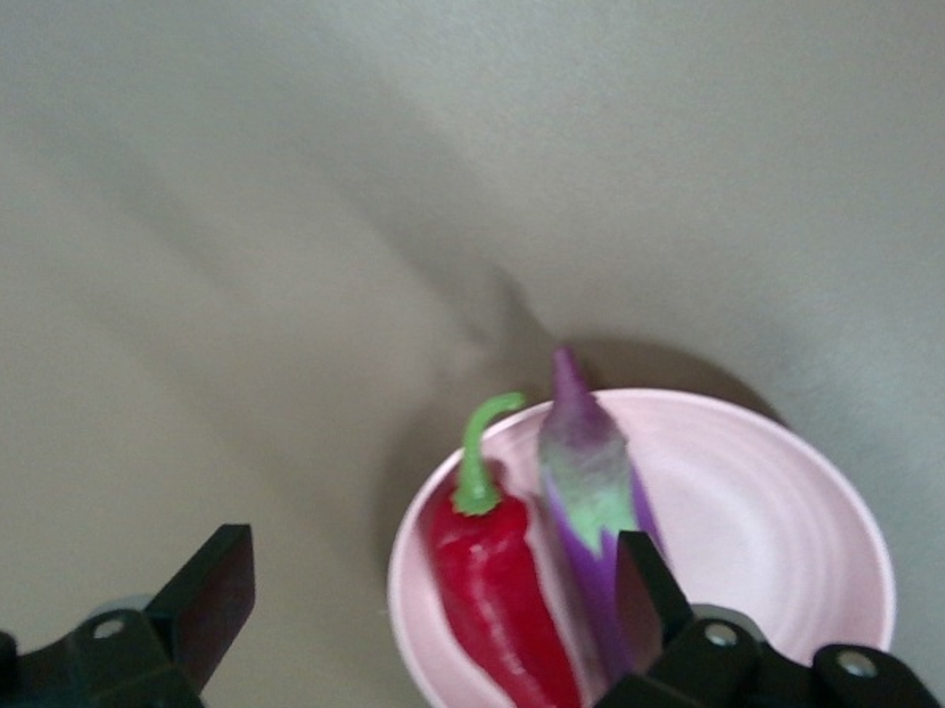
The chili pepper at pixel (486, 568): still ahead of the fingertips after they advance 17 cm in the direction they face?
no

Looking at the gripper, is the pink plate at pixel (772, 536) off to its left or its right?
right

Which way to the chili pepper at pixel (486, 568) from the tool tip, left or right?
right

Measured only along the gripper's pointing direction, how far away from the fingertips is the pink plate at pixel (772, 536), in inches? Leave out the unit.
3

